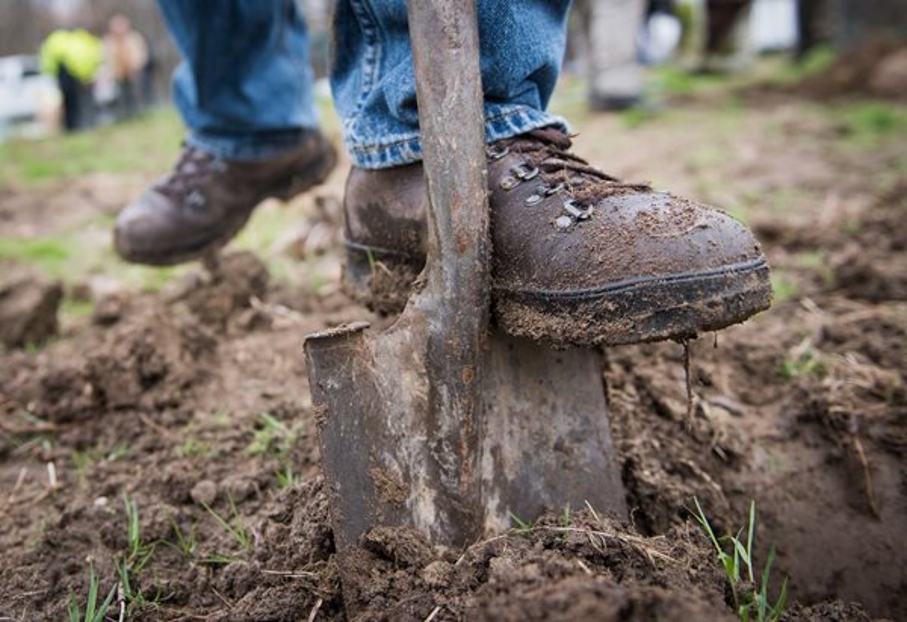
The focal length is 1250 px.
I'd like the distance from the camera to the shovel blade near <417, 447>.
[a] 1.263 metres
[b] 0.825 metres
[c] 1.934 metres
b
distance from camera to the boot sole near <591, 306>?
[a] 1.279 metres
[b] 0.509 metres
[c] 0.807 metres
c
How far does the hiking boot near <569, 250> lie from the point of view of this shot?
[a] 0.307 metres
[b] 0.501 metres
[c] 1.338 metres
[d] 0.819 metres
d
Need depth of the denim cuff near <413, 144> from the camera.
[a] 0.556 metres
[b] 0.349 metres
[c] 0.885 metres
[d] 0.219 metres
c
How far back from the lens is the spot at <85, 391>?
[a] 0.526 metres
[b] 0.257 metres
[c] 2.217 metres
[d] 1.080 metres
d
